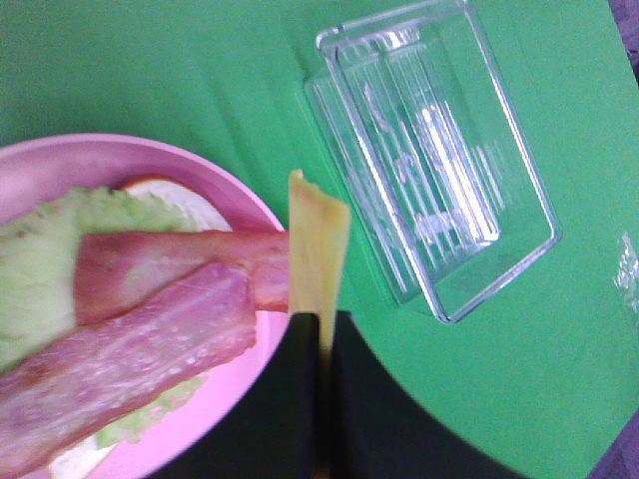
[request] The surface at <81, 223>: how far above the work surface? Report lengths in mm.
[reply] Measured up from the work surface, the surface at <81, 223> is at 33 millimeters.
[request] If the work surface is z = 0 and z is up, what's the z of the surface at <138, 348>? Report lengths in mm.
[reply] Relative to the work surface, the height of the surface at <138, 348> is 38 millimeters.
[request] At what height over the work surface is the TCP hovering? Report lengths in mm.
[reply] The tool tip's height over the work surface is 173 millimeters.
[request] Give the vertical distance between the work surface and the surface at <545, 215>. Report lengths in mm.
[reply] The surface at <545, 215> is 45 millimeters above the work surface.
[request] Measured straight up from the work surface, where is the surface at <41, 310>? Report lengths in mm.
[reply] Measured up from the work surface, the surface at <41, 310> is at 35 millimeters.
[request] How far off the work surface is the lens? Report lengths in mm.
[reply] The lens's height over the work surface is 281 millimeters.
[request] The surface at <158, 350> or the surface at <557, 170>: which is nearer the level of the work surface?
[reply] The one that's lower is the surface at <557, 170>.
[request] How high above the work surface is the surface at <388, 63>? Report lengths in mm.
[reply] Measured up from the work surface, the surface at <388, 63> is at 0 millimeters.
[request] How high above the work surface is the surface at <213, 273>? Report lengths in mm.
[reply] Relative to the work surface, the height of the surface at <213, 273> is 38 millimeters.
